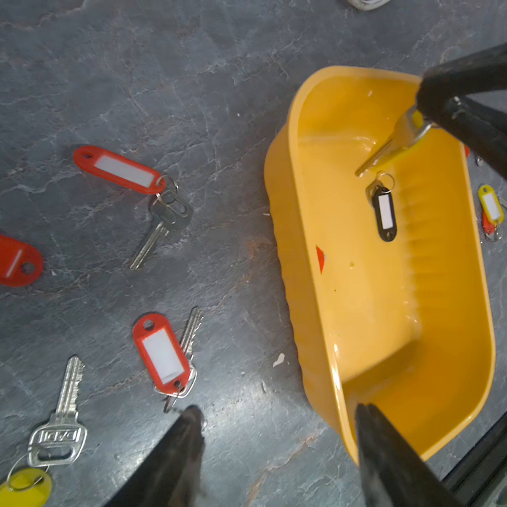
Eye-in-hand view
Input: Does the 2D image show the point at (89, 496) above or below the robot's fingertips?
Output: Below
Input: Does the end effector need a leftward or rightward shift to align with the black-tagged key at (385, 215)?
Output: Right
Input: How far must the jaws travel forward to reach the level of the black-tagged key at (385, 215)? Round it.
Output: 19 centimetres
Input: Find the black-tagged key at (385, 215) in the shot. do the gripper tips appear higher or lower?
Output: Lower
